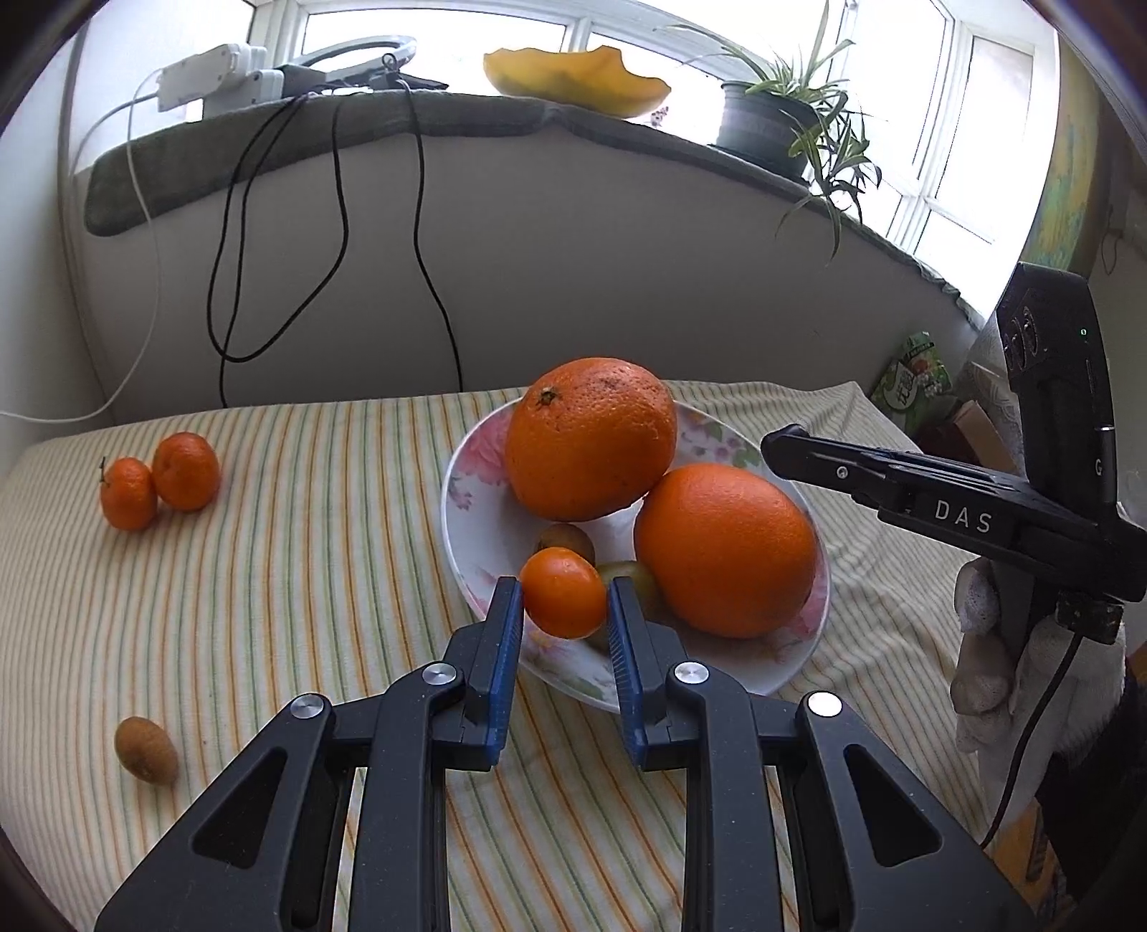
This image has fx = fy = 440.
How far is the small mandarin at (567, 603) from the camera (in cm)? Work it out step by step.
True size ≈ 2.9 cm
Opposite edges: (541, 550), (585, 637)
Size in the image = √((585 - 541)² + (637 - 550)²) = 97 px
Depth = focal length × true size / size in the image = 440 × 2.9 / 97 = 13.2 cm
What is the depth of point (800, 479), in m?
0.171
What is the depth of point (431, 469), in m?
0.217
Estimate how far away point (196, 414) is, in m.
0.205
